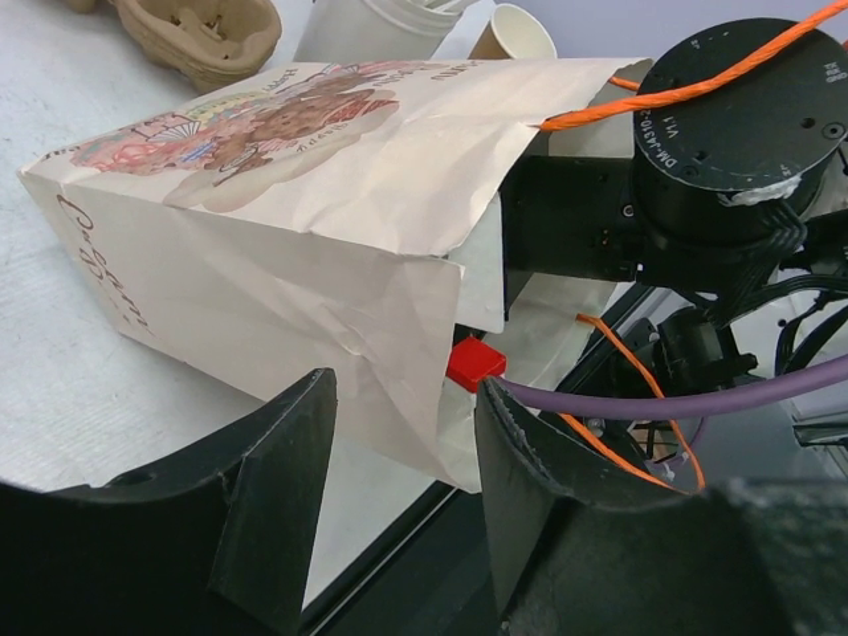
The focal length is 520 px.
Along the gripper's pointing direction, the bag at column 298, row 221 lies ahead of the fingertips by 2.3 inches.
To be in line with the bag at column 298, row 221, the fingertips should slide 1.5 inches left.
